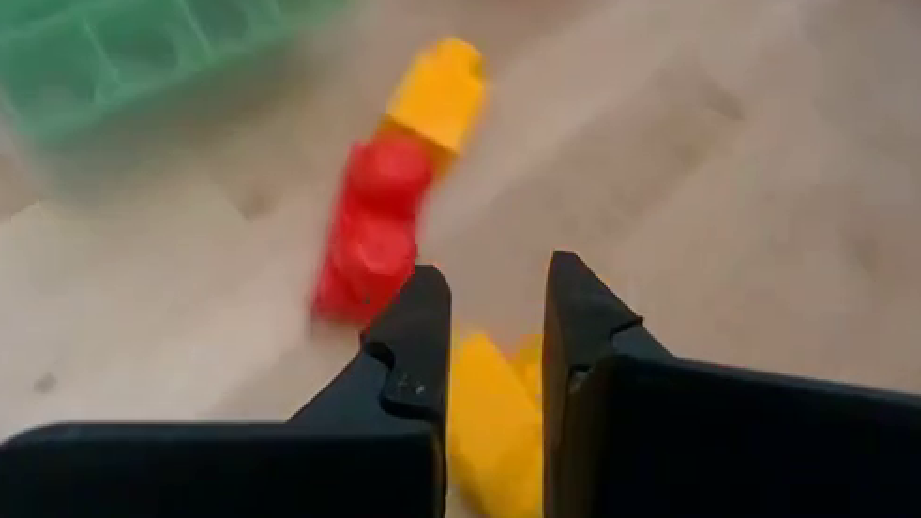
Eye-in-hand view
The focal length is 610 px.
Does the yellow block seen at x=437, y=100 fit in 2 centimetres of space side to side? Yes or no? no
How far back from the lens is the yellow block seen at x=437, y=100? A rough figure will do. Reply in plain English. 23 centimetres from the camera.
